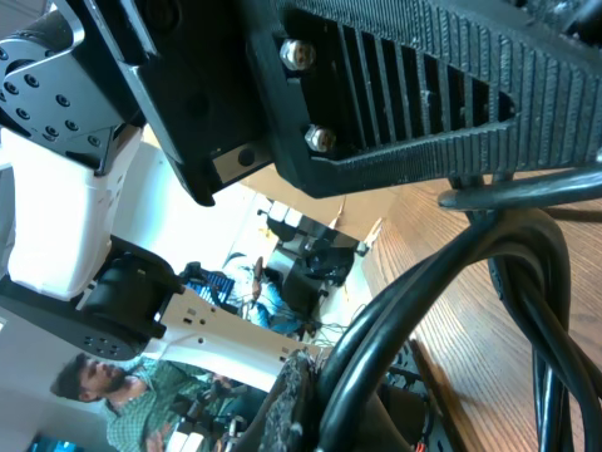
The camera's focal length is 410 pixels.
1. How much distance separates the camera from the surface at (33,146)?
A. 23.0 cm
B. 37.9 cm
A
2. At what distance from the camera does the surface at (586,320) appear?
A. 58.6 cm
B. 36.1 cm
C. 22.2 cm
B
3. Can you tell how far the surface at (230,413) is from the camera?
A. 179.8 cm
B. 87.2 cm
A
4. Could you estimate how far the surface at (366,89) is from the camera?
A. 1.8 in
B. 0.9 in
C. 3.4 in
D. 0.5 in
C
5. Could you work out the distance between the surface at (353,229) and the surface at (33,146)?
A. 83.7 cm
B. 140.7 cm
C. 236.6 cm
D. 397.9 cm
A
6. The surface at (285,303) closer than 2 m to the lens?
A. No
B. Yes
A
